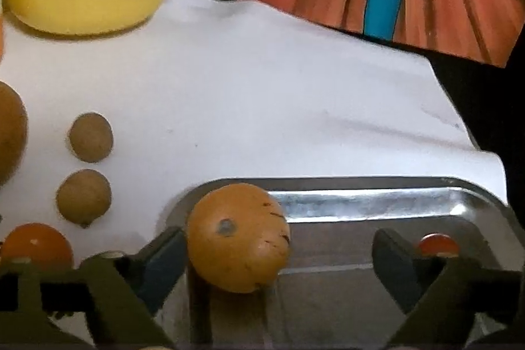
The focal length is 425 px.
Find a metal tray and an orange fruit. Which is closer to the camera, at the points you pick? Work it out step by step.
Metal tray: pixel (390, 196), depth ≈ 24.4 cm
Orange fruit: pixel (239, 236), depth ≈ 17.0 cm
Comparison: 17.0 < 24.4
Closer to the camera: orange fruit
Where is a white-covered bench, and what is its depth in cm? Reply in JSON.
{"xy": [253, 102], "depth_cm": 33.0}
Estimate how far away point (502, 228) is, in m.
0.232
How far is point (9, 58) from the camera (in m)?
0.308
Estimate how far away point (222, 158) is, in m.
0.267
